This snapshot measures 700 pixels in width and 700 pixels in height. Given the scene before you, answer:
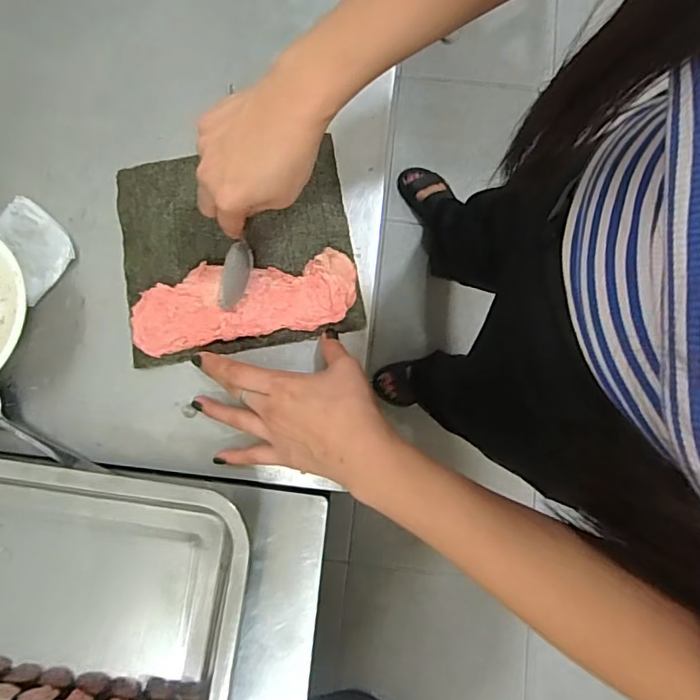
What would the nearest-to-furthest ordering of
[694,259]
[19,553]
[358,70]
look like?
1. [694,259]
2. [358,70]
3. [19,553]

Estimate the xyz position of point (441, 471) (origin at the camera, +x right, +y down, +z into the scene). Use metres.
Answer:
(0.056, 0.073, 0.337)

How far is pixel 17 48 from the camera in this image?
450 millimetres

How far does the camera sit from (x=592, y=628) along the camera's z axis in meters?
0.290

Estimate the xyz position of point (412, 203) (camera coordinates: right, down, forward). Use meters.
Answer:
(0.145, -0.353, 1.218)

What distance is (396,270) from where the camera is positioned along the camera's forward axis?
1.266 meters

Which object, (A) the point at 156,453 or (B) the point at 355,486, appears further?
(A) the point at 156,453

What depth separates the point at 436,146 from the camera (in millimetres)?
1256

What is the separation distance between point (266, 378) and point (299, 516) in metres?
0.122

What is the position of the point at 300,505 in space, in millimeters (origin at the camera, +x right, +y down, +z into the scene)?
(-41, 122, 437)

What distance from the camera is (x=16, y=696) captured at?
0.396m

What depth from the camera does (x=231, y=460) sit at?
16.09 inches

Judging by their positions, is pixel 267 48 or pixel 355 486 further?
pixel 267 48

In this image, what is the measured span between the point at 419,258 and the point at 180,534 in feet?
3.144

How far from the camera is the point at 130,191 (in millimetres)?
443

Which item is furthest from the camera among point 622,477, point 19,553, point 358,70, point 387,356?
point 387,356

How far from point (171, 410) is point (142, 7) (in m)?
0.373

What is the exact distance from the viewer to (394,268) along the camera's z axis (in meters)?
1.265

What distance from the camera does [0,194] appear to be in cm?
44.4

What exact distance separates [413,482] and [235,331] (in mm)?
187

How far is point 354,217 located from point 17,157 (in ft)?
1.021

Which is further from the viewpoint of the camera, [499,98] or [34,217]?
[499,98]

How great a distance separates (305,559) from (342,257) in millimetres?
242
